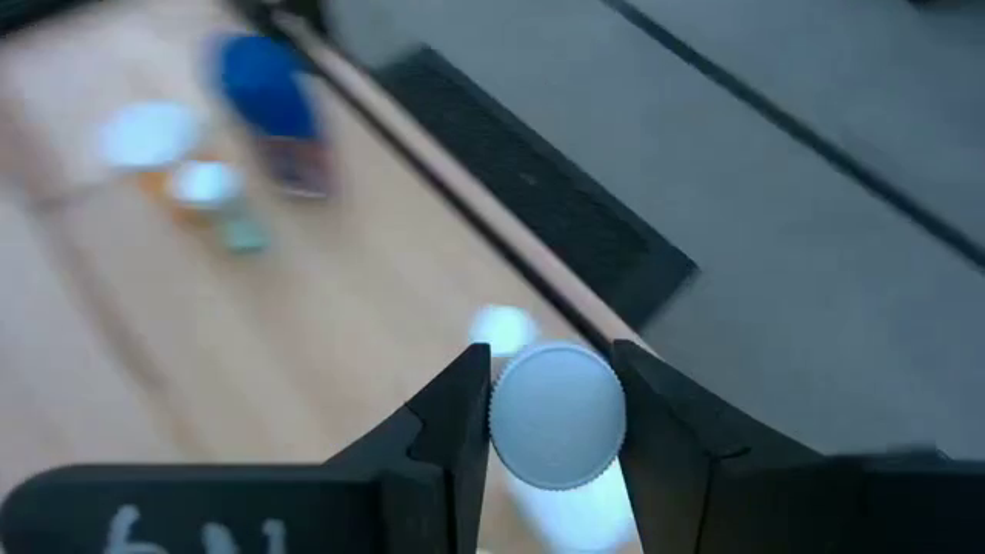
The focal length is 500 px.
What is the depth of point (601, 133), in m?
1.482
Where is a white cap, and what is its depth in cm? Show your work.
Pixel: (559, 399)
Edges: (557, 343), (557, 488)
Span in the image = 488 - 343 = 145 px
Physical span ~ 2.6 cm
Distance = focal length * physical span / span in the image = 500 * 2.6 / 145 = 9.0 cm
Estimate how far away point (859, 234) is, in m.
1.393
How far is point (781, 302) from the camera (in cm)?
128.0
